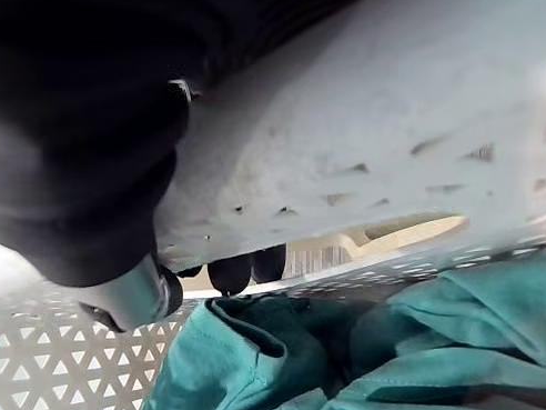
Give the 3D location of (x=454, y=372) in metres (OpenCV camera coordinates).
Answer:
(0.063, 0.058, 0.122)

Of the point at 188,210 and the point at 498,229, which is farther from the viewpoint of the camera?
the point at 498,229

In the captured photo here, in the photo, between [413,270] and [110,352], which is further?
[110,352]

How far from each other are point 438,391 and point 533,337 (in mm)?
36

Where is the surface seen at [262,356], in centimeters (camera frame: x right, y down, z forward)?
(-0.5, 6.3, 14.0)

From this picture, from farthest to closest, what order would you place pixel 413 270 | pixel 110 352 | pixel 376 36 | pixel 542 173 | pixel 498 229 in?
1. pixel 110 352
2. pixel 413 270
3. pixel 498 229
4. pixel 542 173
5. pixel 376 36

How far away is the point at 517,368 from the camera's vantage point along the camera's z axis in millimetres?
118

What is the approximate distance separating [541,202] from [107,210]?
0.09m

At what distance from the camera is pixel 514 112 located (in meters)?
0.05

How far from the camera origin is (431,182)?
0.215 feet

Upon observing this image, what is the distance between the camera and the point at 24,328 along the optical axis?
0.16 meters

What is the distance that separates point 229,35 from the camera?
0.05m

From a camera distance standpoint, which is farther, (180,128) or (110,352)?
(110,352)

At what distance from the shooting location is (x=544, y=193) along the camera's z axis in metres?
0.08

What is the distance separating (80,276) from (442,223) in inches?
3.54

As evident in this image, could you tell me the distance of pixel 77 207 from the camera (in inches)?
1.90

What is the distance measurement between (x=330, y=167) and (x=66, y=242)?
0.152 feet

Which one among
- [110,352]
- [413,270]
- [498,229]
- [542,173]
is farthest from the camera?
[110,352]

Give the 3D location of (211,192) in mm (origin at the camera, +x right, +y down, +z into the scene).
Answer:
(-13, -2, 67)

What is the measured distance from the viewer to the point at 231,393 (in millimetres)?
151

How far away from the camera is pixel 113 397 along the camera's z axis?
0.618ft

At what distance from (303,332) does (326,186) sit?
117 millimetres

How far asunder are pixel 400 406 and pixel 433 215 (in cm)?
7.6
